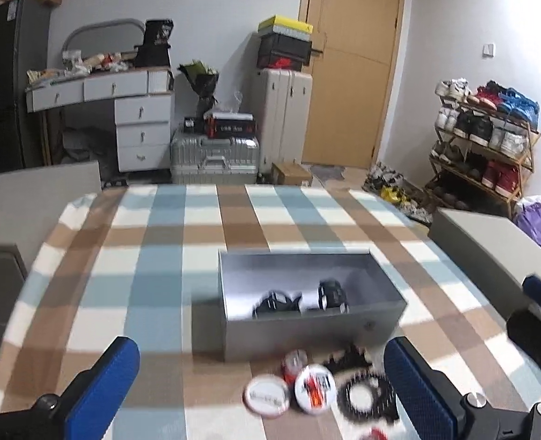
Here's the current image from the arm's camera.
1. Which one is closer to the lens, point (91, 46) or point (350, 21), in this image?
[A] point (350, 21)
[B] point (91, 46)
[B]
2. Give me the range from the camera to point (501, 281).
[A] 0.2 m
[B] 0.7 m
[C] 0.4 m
[C]
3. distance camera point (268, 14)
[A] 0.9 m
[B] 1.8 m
[B]
